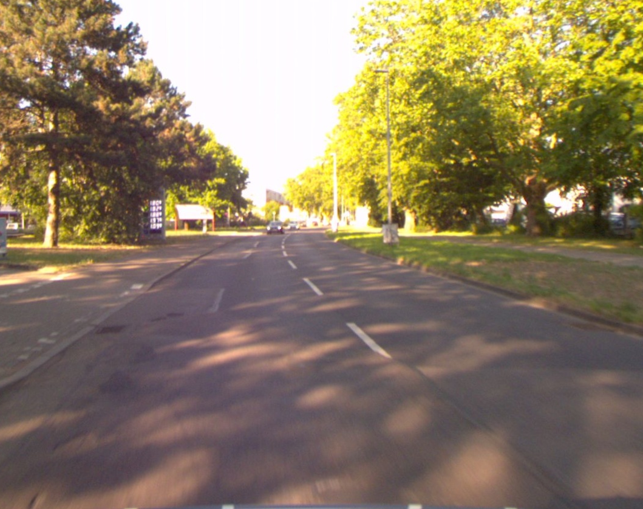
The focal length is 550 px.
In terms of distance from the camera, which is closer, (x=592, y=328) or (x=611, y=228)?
(x=592, y=328)

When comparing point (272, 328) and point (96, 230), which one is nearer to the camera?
point (272, 328)

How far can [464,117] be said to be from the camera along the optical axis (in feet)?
87.9

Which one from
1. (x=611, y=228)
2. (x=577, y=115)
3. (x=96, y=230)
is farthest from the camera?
(x=611, y=228)

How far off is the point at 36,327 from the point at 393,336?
585cm

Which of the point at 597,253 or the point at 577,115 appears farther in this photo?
the point at 597,253

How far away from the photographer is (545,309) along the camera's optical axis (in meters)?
12.1

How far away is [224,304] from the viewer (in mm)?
11462

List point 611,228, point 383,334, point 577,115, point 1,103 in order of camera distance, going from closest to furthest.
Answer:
1. point 383,334
2. point 1,103
3. point 577,115
4. point 611,228

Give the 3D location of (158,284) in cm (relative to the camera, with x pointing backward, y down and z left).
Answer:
(-1385, 78, 434)

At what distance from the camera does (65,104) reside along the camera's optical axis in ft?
68.1

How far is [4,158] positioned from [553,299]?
79.4 ft

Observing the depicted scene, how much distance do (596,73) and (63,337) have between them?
90.9 ft

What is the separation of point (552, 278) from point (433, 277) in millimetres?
3618

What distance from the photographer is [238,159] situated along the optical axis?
66041 mm

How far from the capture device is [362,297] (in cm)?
1380

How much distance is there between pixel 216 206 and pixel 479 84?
116 feet

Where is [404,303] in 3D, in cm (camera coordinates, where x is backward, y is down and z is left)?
(-1330, 109, -172)

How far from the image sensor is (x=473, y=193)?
50681mm

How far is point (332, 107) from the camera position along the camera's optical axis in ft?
225

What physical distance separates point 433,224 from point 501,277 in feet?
139

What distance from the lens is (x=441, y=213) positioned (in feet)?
190

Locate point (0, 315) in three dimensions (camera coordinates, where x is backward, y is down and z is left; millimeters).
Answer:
(-9184, 1124, 5846)
